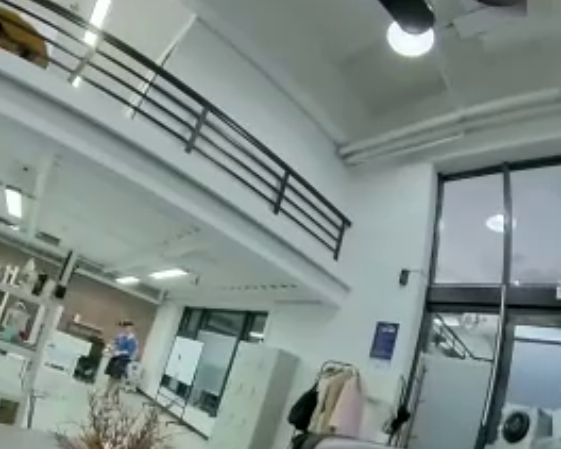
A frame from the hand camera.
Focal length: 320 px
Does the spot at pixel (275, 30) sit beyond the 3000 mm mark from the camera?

yes

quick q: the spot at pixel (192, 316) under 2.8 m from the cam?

no

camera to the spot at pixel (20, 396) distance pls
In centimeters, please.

The spot at pixel (20, 396) sits about 169.9 cm away.

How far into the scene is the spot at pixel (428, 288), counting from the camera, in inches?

I'd say 156.0 in.

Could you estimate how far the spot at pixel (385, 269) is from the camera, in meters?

Depth: 4.269 m.

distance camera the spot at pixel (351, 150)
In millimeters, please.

5279 mm from the camera.

